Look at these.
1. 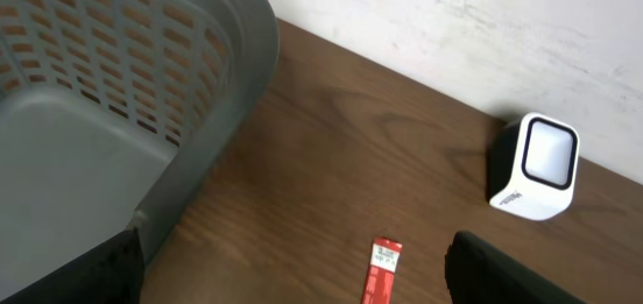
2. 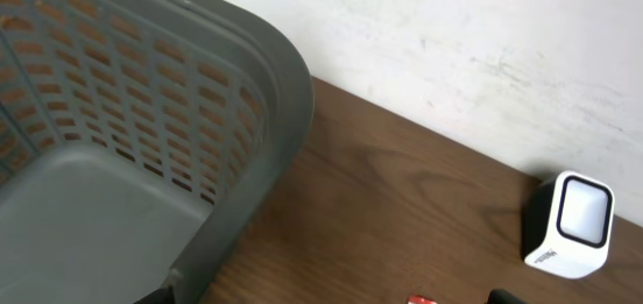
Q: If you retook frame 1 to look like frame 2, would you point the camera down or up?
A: Up
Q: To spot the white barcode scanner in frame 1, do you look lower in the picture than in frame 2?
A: No
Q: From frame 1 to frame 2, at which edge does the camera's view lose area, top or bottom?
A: Bottom
